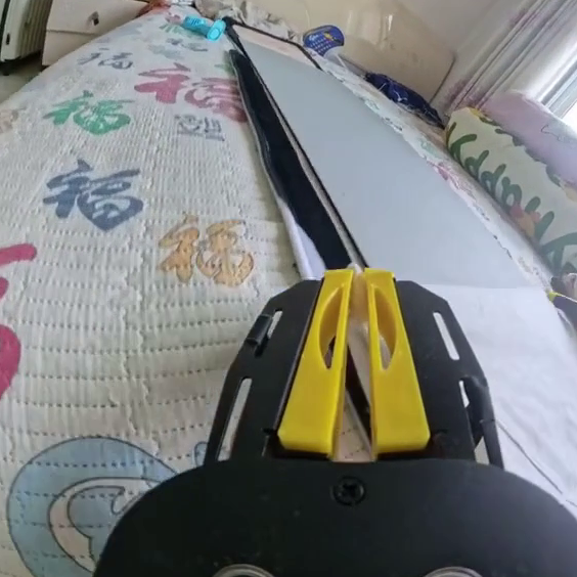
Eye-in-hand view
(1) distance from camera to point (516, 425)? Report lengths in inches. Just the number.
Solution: 9.5
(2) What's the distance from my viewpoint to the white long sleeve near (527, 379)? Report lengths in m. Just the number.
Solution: 0.296
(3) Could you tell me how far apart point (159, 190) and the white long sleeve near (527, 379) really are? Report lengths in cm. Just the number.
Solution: 52.3
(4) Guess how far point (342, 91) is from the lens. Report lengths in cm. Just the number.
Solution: 101.8
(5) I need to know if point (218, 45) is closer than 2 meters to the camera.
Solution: yes
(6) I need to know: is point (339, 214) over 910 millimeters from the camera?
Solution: no
